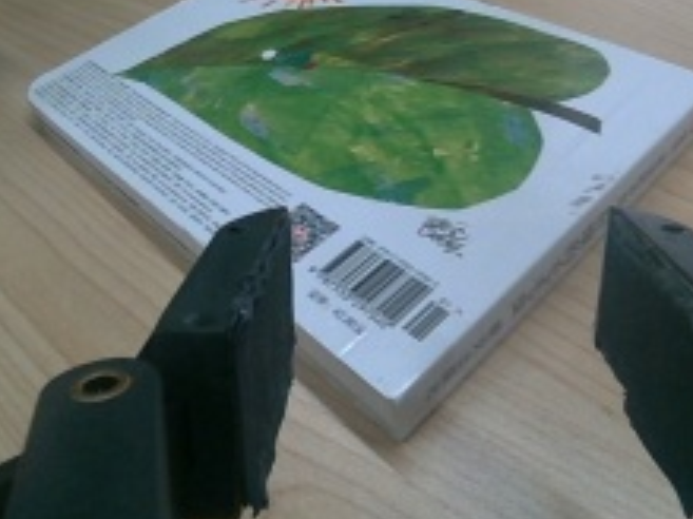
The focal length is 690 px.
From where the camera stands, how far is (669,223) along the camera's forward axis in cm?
9.0

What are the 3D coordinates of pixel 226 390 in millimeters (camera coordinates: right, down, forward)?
(-12, 13, 71)

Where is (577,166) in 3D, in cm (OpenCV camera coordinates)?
(5.7, -2.3, 16.5)

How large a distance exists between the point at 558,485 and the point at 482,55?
127 mm

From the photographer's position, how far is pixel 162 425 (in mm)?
63

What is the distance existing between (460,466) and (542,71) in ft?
0.380

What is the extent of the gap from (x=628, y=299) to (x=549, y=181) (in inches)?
3.01

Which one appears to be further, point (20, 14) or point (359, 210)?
point (20, 14)

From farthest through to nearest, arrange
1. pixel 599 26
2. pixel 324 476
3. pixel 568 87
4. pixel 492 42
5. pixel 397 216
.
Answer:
1. pixel 599 26
2. pixel 492 42
3. pixel 568 87
4. pixel 397 216
5. pixel 324 476

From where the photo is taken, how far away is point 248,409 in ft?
0.246

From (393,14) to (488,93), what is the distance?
5.8 centimetres

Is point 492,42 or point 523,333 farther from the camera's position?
point 492,42

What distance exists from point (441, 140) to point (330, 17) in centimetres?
8.1

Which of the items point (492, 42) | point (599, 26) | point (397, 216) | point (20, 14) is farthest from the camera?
point (20, 14)

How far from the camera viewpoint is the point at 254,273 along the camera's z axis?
0.268 ft

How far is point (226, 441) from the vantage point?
0.073 meters

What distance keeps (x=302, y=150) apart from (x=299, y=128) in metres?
0.010

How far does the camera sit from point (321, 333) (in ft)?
0.473

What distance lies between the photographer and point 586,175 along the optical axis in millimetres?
162

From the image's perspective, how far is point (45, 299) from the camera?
0.185 metres

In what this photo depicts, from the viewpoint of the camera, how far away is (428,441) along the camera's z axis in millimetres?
142

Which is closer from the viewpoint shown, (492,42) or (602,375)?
(602,375)

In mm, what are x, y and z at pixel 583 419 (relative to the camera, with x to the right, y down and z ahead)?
(49, 33, 140)
